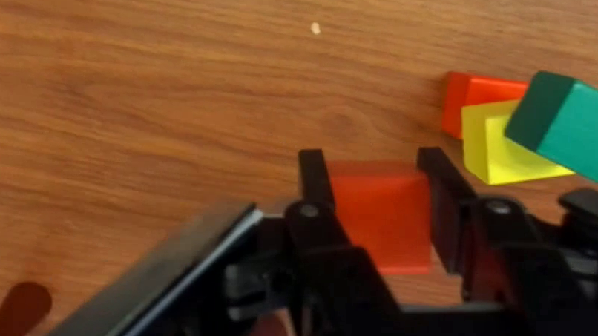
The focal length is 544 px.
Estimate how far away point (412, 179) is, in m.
0.160
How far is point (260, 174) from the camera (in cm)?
29.3
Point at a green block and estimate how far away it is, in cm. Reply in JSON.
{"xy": [590, 128], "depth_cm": 18.5}
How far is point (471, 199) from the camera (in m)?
0.135
